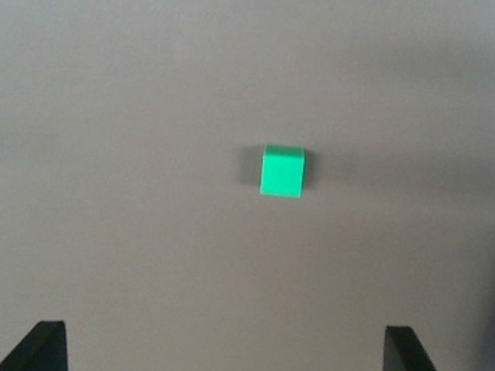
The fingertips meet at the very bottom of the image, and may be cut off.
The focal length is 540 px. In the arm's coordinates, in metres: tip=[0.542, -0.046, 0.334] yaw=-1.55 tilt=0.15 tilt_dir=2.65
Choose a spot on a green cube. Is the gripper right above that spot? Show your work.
Green cube: at (281, 163)
Where the gripper would land: (276, 145)
Error right in the image ≈ 0.005 m
Error up in the image ≈ -0.011 m
Image right, in the arm's axes = (cos(yaw), sin(yaw)) = (cos(-1.55), sin(-1.55)) = (0.021, -1.000)
Image up, in the arm's axes = (-sin(yaw), cos(yaw)) = (1.000, 0.021)
Move = error right × image right + error up × image up = 0.005 × (0.021, -1.000) + (-0.011) × (1.000, 0.021) = (-0.011, -0.005) m
Target = tip + move = (0.542, -0.046) + (-0.011, -0.005) = (0.531, -0.051) m
Distance to move = √((-0.011)² + (-0.005)²) = 0.012 m
Lined up (within 0.02 m)? 0.012 < 0.02, so yes
